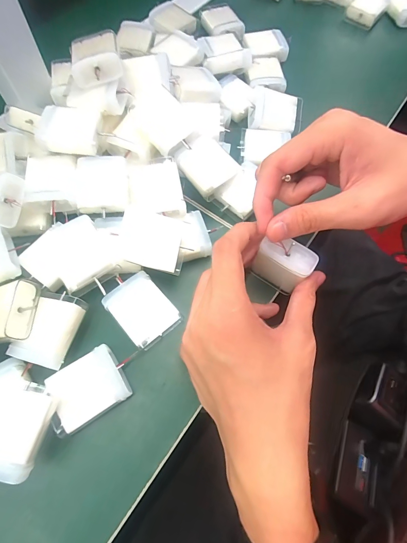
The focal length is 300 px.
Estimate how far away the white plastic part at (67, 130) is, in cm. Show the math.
Endpoints: (34, 131), (97, 131)
Physical size ≈ 5.3 cm
Size in pixels = 97 − 34 = 63 px
Distance from the camera = focal length × physical size ÷ size in pixels = 300 × 5.3 ÷ 63 = 25.2 cm
